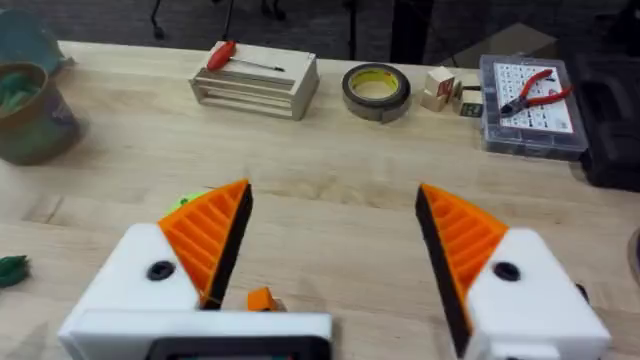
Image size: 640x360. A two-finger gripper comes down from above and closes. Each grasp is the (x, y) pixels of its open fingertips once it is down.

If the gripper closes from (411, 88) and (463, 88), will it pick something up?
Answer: Yes

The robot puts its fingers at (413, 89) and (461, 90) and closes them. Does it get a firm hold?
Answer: Yes

